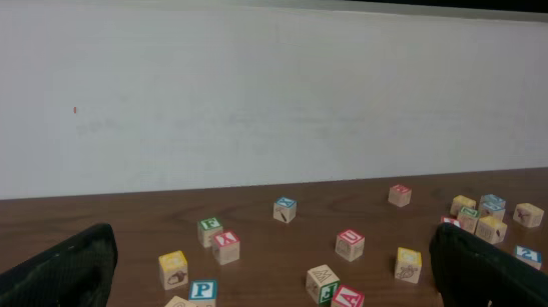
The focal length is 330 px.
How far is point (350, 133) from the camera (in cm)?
69.9
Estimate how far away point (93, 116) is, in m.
0.58
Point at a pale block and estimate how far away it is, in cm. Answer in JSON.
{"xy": [527, 215], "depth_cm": 57.5}
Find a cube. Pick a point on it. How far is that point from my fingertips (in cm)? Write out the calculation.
Where the fingertips would meet: pixel (267, 242), depth ≈ 9.5 cm
Cube: pixel (173, 263), depth ≈ 41.1 cm
Forward = object depth - fingertip depth = 41.1 - 9.5 = 31.6 cm
Right of the fingertips ≈ -12.2 cm
Down from the fingertips ≈ 13.9 cm
Distance = √(forward² + right² + down²) = √(31.6² + (-12.2)² + 13.9²) = 36.6 cm
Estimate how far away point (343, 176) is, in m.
0.73
